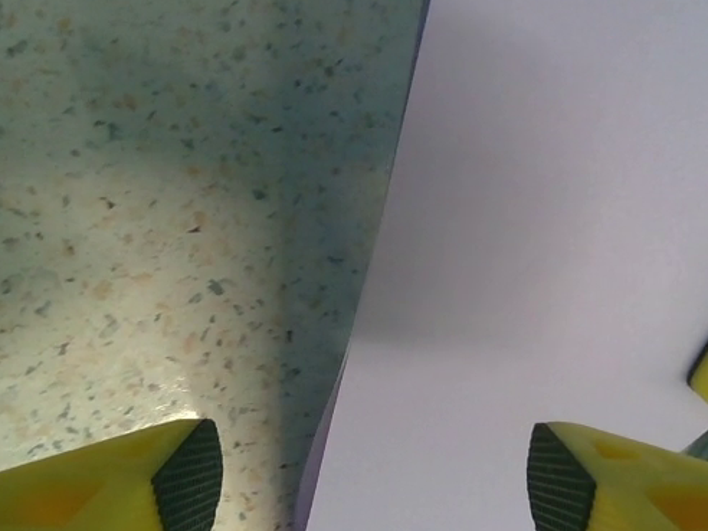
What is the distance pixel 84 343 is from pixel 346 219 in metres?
0.080

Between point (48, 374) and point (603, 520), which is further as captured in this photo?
point (48, 374)

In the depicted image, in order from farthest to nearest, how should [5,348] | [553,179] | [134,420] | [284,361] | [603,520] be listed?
[284,361]
[134,420]
[5,348]
[553,179]
[603,520]

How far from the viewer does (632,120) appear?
3.41 inches

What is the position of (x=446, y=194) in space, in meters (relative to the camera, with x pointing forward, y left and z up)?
(0.089, -0.015, 0.011)

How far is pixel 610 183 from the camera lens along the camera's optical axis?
0.304ft

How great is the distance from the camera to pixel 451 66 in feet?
0.254

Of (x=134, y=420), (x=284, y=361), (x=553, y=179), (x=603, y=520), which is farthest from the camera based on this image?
(x=284, y=361)

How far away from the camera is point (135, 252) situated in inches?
5.01

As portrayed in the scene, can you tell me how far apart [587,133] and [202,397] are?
0.111 metres

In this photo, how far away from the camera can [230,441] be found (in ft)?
0.509

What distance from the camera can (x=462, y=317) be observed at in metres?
0.106

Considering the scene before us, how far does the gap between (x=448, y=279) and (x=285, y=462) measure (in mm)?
97

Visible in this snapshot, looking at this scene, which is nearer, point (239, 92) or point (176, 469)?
point (176, 469)

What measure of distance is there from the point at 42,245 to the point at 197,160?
0.126 feet

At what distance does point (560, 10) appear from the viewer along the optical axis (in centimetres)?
7.5

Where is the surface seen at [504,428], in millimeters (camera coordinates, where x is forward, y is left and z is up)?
(128, -34, -37)

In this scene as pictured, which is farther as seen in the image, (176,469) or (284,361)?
(284,361)

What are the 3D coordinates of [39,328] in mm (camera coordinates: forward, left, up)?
(116, 65, -13)

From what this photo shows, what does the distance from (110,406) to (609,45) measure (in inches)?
4.88

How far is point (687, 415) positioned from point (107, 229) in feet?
0.460

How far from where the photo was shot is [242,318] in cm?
15.0

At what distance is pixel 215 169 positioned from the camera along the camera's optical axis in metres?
0.137
